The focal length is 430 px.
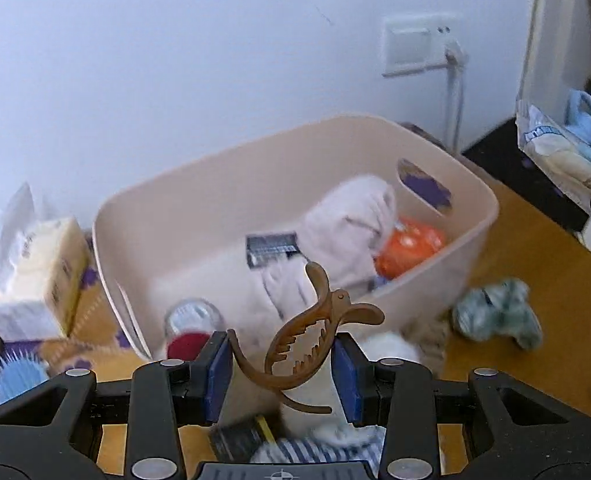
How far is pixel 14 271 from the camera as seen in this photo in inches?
14.07

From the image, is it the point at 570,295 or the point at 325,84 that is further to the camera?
the point at 325,84

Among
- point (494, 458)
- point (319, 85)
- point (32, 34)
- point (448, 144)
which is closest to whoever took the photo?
point (494, 458)

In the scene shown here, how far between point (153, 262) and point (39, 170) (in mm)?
181

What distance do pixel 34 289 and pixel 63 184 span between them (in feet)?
0.489

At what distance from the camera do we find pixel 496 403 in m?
0.077

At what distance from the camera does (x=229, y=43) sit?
0.439 meters

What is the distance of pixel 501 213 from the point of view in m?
0.511

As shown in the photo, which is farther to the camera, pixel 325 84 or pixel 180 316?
pixel 325 84

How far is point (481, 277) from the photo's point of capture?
436 millimetres

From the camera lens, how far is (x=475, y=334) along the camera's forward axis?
1.144ft

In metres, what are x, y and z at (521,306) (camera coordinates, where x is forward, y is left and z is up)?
(0.339, -0.196, -0.057)

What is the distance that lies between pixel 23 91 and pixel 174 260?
236 mm

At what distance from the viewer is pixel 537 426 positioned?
0.220 ft

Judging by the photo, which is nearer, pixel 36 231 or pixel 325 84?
pixel 36 231

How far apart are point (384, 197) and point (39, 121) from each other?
35.0 cm

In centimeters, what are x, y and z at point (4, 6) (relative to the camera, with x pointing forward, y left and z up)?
(28.9, 26.5, 21.6)

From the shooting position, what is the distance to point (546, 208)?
2.003 feet

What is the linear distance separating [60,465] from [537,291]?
0.471m

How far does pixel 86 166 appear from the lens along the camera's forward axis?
448 millimetres

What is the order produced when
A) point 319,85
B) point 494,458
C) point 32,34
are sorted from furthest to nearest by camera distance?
point 319,85 > point 32,34 > point 494,458

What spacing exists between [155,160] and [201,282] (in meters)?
0.167

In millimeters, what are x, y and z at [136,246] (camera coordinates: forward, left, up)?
(381, 146, -6)
